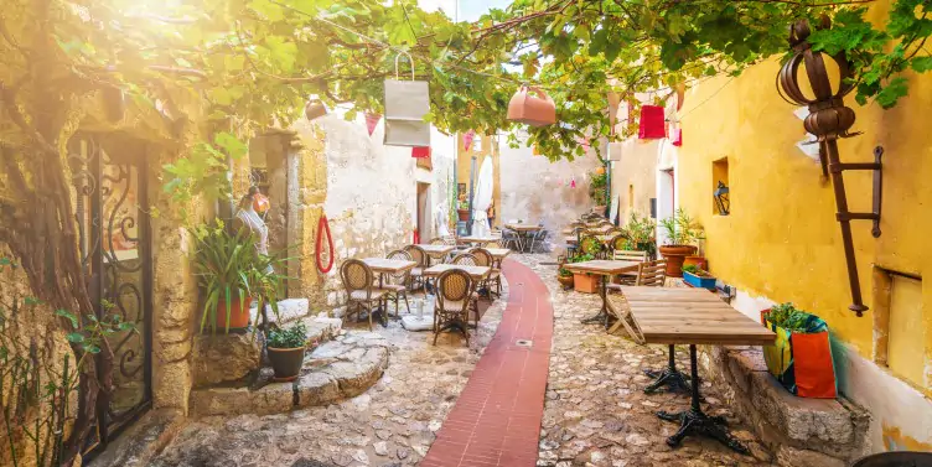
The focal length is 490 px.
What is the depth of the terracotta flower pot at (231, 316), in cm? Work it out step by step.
Opposite edges: (215, 313), (250, 313)
Physical span ≈ 28.0 cm
Apparent span = 250 - 215 = 35 px
Distance = focal length · physical span / apparent span = 490 · 28.0 / 35 = 392.0 cm
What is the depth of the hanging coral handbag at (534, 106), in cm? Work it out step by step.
Opposite edges: (507, 106), (555, 106)
Physical span ≈ 35.1 cm
Apparent span = 555 - 507 = 48 px
Distance = focal length · physical span / apparent span = 490 · 35.1 / 48 = 358.3 cm
